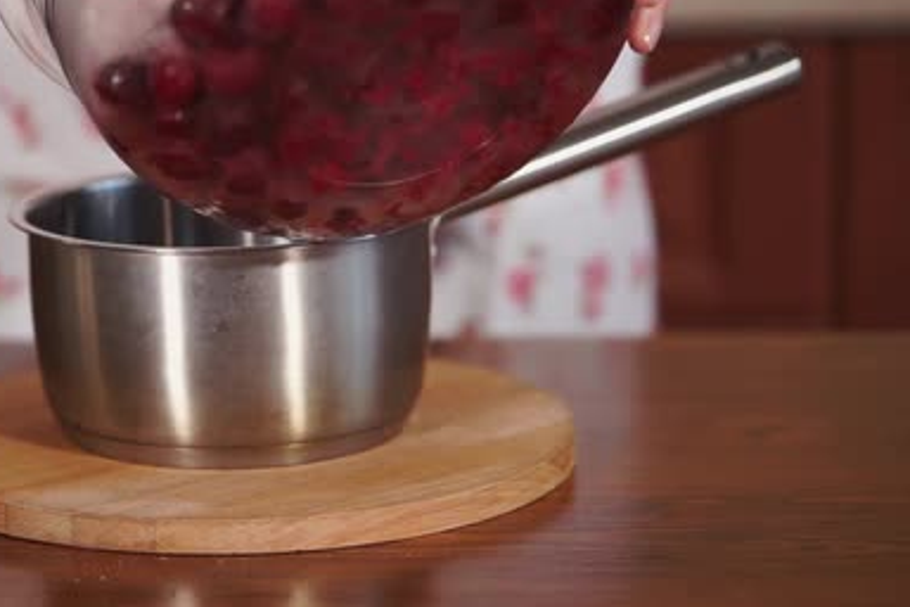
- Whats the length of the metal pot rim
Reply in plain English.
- 0.16 meters end to end.
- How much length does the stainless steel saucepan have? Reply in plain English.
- Roughly 0.31 meters.
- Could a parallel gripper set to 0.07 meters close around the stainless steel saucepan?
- Nope.
